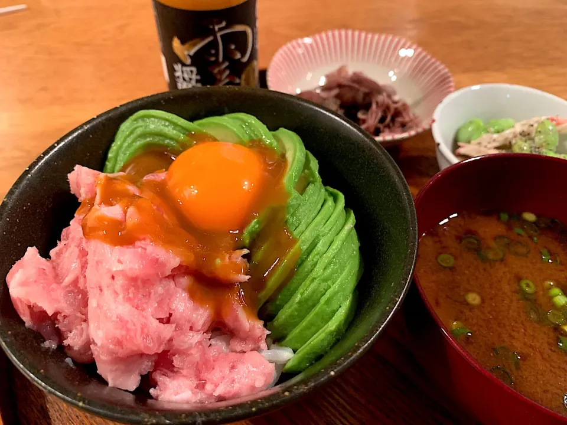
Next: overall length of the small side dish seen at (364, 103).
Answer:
6.7 centimeters
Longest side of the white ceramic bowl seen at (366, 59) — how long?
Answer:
10.7 centimeters
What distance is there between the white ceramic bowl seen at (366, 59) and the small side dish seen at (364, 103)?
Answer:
5.3 centimeters
